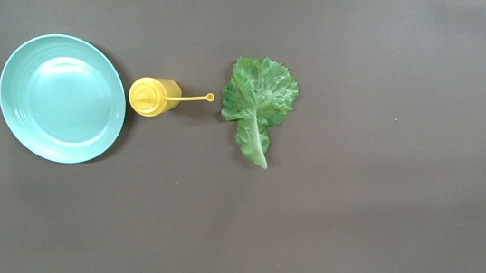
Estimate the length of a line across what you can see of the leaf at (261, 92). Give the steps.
Physical span ≈ 14.0 cm
Edge pixels: (238, 143), (275, 62)
Apparent span = √((275 - 238)² + (143 - 62)²) = 89 px
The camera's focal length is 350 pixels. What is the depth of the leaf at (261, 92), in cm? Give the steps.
Depth = focal length × physical span / apparent span = 350 × 14.0 / 89 = 55.1 cm
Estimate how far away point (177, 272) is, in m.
0.643
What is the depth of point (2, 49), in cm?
55.1
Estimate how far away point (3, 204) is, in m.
0.614
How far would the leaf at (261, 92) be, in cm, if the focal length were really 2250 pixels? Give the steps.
Depth = focal length × physical span / apparent span = 2250 × 14.0 / 89 = 353.9 cm
